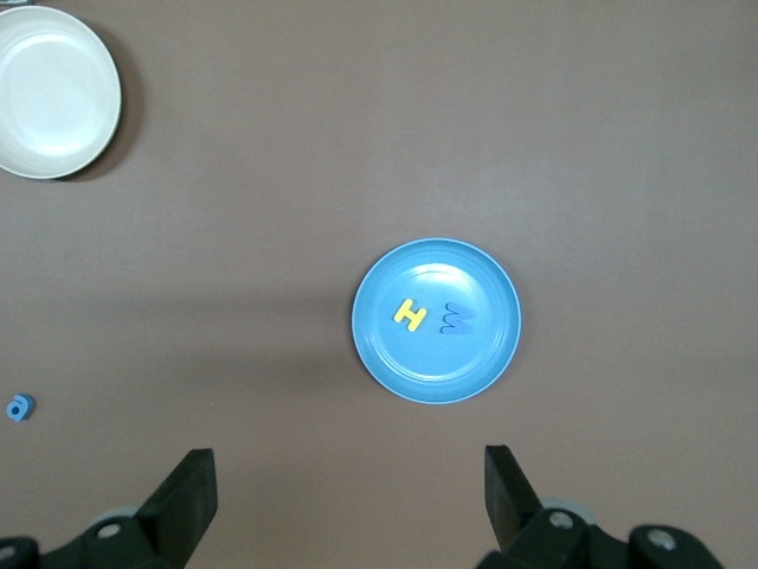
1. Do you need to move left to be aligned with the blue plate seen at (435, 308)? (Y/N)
N
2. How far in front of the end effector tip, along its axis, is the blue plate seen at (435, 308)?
The blue plate seen at (435, 308) is 39.1 centimetres ahead.
